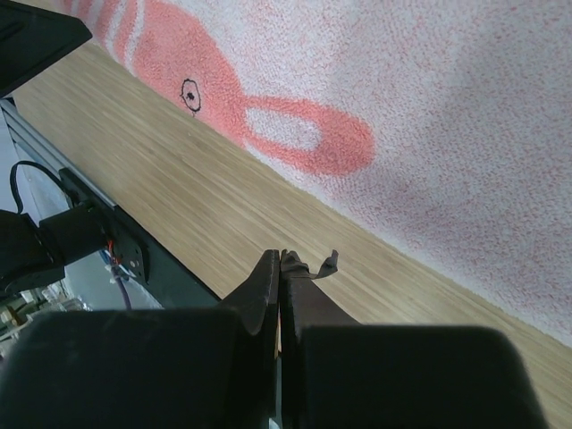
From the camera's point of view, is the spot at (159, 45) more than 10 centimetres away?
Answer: yes
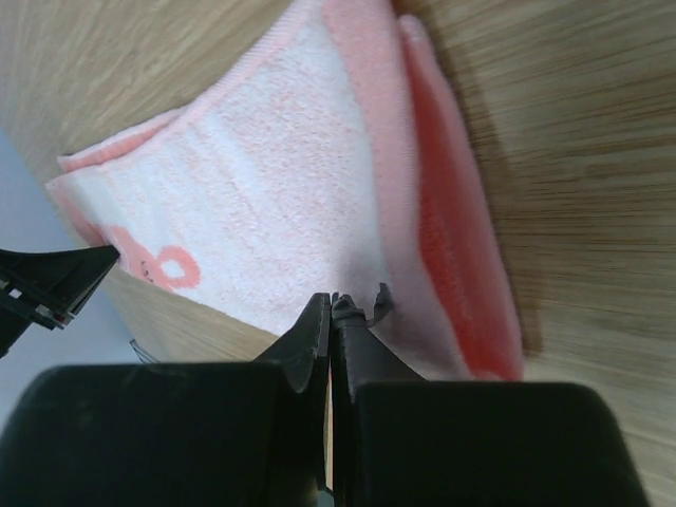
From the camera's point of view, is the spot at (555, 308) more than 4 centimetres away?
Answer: yes
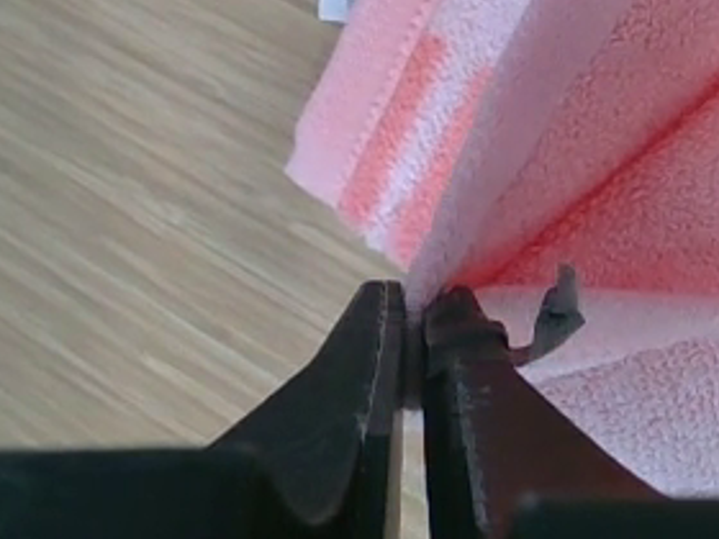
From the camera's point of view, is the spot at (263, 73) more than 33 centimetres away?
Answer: no
